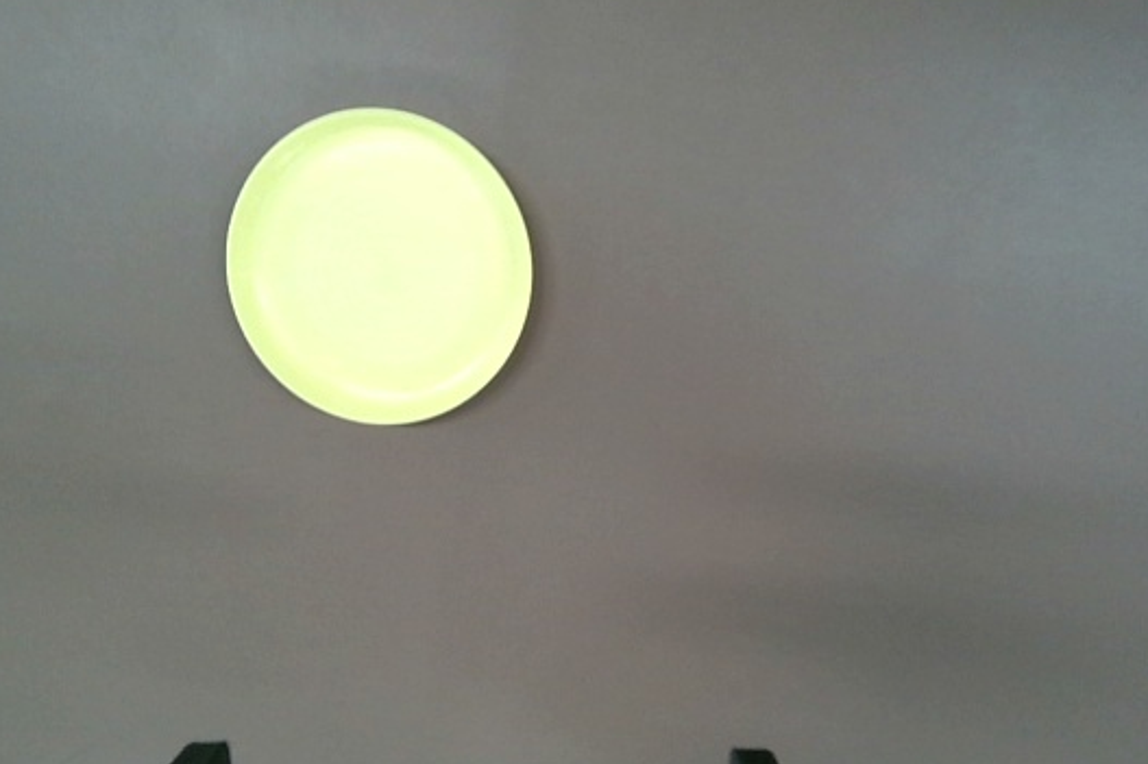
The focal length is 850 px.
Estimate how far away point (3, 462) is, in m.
0.549
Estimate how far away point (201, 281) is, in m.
0.515
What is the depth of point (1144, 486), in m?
0.521
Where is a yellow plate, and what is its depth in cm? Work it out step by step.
Pixel: (377, 247)
Edge pixels: (379, 109), (379, 423)
Apparent size = 423 - 109 = 314 px
Actual size: about 18.3 cm
Distance from the camera = focal length * actual size / apparent size = 850 * 18.3 / 314 = 49.5 cm
